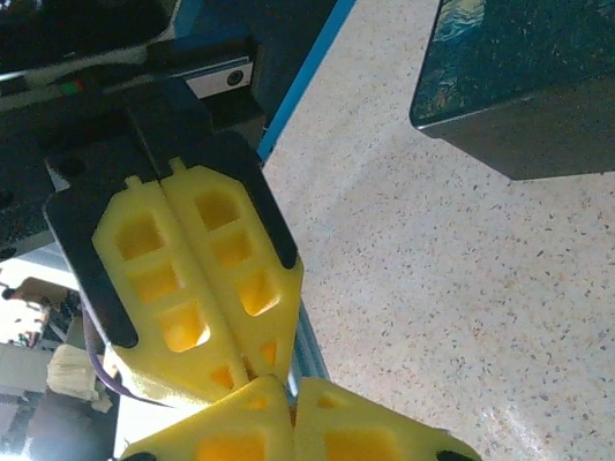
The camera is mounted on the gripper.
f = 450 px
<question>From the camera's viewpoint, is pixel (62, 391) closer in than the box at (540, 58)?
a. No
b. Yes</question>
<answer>a</answer>
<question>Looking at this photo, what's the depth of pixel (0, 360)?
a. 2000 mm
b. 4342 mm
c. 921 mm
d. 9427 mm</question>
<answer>b</answer>
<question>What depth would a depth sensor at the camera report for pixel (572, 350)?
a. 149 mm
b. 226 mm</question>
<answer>b</answer>
